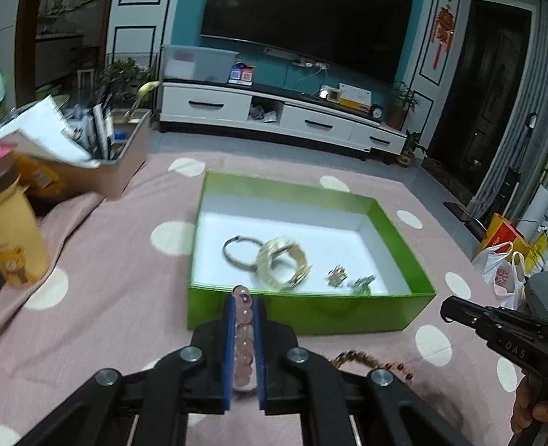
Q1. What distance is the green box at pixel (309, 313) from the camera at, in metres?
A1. Estimated at 0.248 metres.

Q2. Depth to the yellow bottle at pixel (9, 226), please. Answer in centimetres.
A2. That's 17.3 centimetres.

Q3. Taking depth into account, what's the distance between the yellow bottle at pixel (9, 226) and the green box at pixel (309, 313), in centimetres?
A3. It's about 31.3 centimetres.

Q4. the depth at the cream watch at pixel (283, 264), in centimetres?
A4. 35.7 centimetres from the camera.

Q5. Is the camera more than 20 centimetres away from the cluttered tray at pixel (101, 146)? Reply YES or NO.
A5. YES

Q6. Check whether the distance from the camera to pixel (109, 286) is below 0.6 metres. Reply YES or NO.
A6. YES

